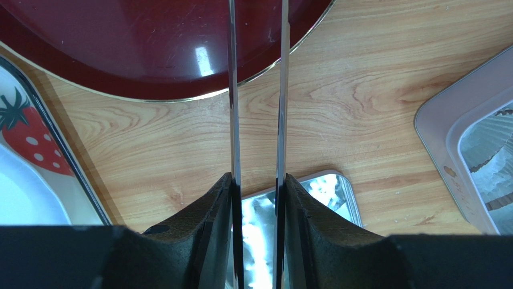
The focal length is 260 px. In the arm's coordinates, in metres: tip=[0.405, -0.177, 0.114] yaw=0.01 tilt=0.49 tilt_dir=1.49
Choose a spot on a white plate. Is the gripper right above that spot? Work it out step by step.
White plate: pixel (18, 174)
Spot straight below the gripper: (254, 125)
Gap right in the picture ≈ -0.191 m
Gap up in the picture ≈ -0.027 m
Picture right, in the arm's axes = (cos(yaw), sin(yaw)) = (cos(0.01), sin(0.01)) = (1.000, 0.010)
Picture up, in the arm's axes = (-sin(yaw), cos(yaw)) = (-0.010, 1.000)
Move = gap right × picture right + gap up × picture up = -0.191 × (1.000, 0.010) + (-0.027) × (-0.010, 1.000) = (-0.191, -0.029) m
Target = tip + move = (0.405, -0.177) + (-0.191, -0.029) = (0.214, -0.206) m
Distance to move = √((-0.191)² + (-0.029)²) = 0.193 m
Lined up (within 0.02 m)? 0.193 ≥ 0.02, so no
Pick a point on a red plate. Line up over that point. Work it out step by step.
Red plate: pixel (138, 49)
Spot straight below the gripper: (254, 125)
Gap right in the picture ≈ -0.094 m
Gap up in the picture ≈ 0.067 m
Picture right, in the arm's axes = (cos(yaw), sin(yaw)) = (cos(0.01), sin(0.01)) = (1.000, 0.010)
Picture up, in the arm's axes = (-sin(yaw), cos(yaw)) = (-0.010, 1.000)
Move = gap right × picture right + gap up × picture up = -0.094 × (1.000, 0.010) + 0.067 × (-0.010, 1.000) = (-0.095, 0.066) m
Target = tip + move = (0.405, -0.177) + (-0.095, 0.066) = (0.310, -0.111) m
Distance to move = √((-0.095)² + 0.066²) = 0.116 m
Lined up before the move (within 0.02 m)? 0.116 ≥ 0.02, so no
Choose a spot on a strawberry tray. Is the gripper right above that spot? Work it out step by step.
Strawberry tray: pixel (31, 135)
Spot straight below the gripper: (254, 125)
Gap right in the picture ≈ -0.203 m
Gap up in the picture ≈ -0.007 m
Picture right, in the arm's axes = (cos(yaw), sin(yaw)) = (cos(0.01), sin(0.01)) = (1.000, 0.010)
Picture up, in the arm's axes = (-sin(yaw), cos(yaw)) = (-0.010, 1.000)
Move = gap right × picture right + gap up × picture up = -0.203 × (1.000, 0.010) + (-0.007) × (-0.010, 1.000) = (-0.203, -0.009) m
Target = tip + move = (0.405, -0.177) + (-0.203, -0.009) = (0.202, -0.186) m
Distance to move = √((-0.203)² + (-0.009)²) = 0.203 m
Lined up (within 0.02 m)? 0.203 ≥ 0.02, so no
